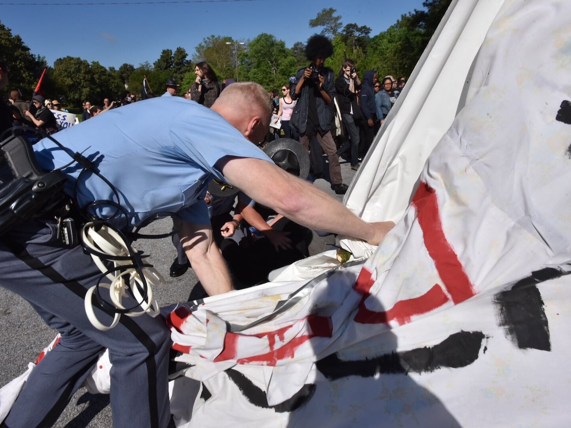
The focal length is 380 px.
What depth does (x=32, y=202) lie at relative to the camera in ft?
3.72

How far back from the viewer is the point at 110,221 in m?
1.37

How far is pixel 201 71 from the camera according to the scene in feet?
17.2

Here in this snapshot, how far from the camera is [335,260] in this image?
183 centimetres

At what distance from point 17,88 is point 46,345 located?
102 feet

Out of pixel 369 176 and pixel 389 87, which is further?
pixel 389 87

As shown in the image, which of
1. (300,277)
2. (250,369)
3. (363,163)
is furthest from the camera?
(363,163)

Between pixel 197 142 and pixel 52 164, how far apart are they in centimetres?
55

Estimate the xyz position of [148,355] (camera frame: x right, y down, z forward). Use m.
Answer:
(-0.50, 0.51, 1.37)

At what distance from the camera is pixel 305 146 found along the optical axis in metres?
5.58

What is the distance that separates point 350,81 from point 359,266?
550cm

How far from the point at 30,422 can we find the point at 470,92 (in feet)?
7.07

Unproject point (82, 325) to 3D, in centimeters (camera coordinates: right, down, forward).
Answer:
(-72, 40, 133)

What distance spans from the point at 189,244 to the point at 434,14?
57.0 ft

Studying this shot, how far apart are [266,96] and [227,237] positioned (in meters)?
1.42

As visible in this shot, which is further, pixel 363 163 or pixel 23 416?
pixel 363 163

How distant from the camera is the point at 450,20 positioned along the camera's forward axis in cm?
180

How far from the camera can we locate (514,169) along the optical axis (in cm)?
125

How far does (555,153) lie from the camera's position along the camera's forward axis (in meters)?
1.19

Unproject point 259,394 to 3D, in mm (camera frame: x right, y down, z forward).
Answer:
(-94, 658, 1384)

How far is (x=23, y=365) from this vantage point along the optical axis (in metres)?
2.10

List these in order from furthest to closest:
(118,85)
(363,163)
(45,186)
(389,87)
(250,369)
1. (118,85)
2. (389,87)
3. (363,163)
4. (250,369)
5. (45,186)

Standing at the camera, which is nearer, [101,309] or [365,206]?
[101,309]
